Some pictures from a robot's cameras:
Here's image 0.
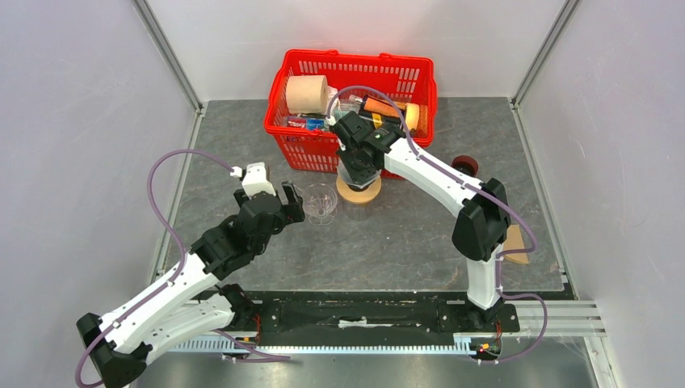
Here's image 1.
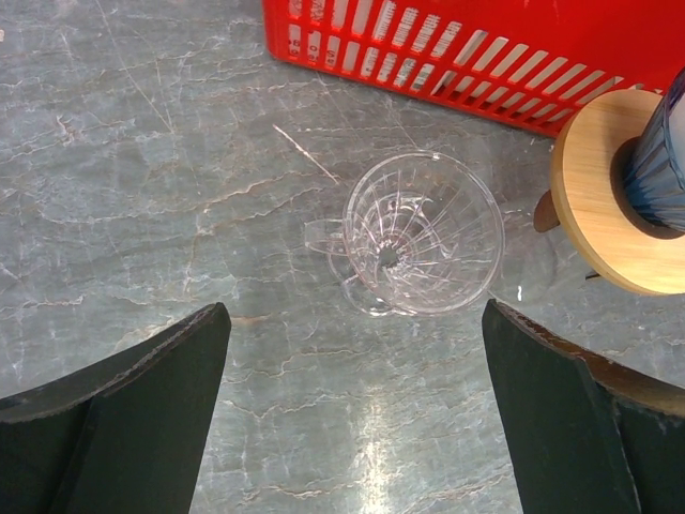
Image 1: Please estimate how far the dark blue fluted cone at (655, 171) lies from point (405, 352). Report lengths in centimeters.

20.4 cm.

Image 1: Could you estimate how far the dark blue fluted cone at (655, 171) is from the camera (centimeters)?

20.7 cm.

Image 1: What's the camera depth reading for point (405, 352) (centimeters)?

34.8 cm.

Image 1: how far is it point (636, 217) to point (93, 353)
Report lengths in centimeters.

33.7 cm.

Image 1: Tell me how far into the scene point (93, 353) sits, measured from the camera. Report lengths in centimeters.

30.6 cm.

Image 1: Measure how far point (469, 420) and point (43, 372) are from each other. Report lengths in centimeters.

29.4 cm.

